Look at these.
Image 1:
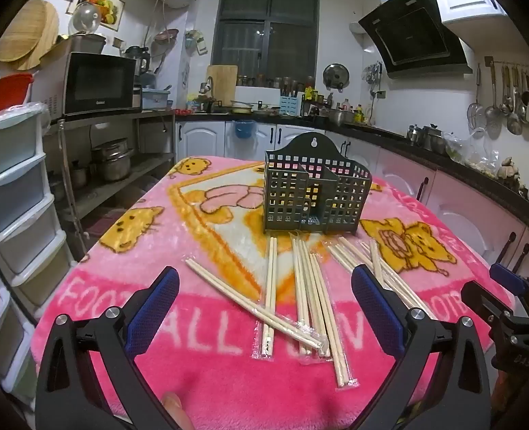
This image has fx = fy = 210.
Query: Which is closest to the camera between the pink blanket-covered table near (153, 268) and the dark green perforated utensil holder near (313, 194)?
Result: The pink blanket-covered table.
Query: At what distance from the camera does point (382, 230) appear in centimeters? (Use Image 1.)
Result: About 38.2 cm.
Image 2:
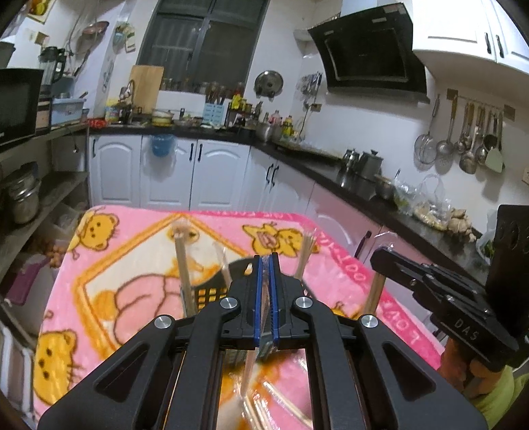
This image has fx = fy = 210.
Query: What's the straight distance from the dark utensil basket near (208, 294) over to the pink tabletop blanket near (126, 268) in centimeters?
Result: About 24.7 cm.
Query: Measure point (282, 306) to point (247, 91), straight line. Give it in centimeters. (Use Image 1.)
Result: About 218.2 cm.
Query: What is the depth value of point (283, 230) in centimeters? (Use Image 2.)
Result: About 68.7 cm.
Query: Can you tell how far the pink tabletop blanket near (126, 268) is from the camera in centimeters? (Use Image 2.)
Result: About 36.5 cm.
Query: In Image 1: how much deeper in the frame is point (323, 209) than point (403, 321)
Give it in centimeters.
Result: About 28.2 cm.
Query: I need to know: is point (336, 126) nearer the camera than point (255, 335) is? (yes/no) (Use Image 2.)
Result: No.
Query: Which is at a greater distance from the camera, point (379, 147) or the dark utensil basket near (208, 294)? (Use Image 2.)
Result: Point (379, 147).
